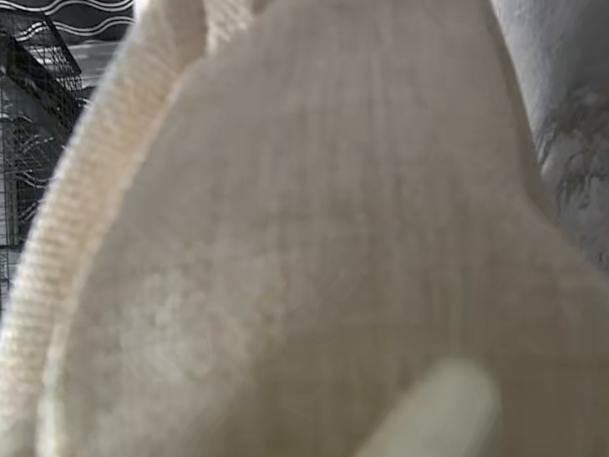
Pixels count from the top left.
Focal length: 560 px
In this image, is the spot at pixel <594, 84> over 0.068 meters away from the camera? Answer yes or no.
Yes.

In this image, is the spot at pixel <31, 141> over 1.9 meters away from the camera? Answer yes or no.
No.

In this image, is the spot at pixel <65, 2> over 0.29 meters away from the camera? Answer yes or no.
Yes.

